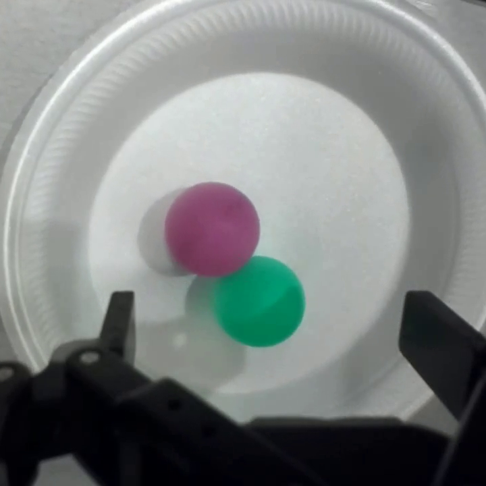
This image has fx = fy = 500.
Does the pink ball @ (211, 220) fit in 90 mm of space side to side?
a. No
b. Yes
b. Yes

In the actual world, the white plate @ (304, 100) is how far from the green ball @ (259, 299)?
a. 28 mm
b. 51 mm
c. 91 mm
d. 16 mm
c. 91 mm

